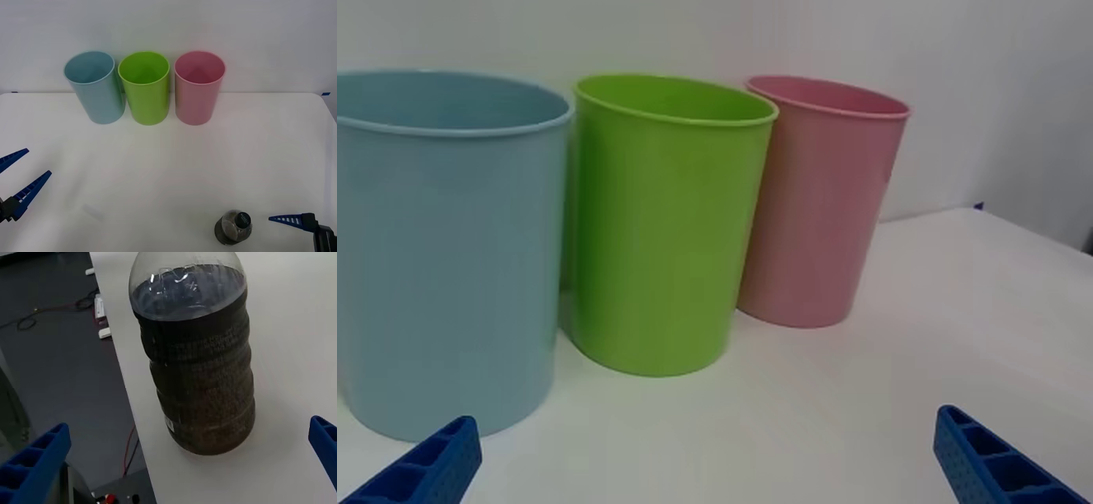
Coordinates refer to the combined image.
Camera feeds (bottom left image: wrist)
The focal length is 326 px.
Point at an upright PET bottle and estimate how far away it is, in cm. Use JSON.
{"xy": [193, 320], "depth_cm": 16.4}
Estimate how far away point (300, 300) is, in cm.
38.6
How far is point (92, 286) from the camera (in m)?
2.605
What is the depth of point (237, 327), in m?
0.181
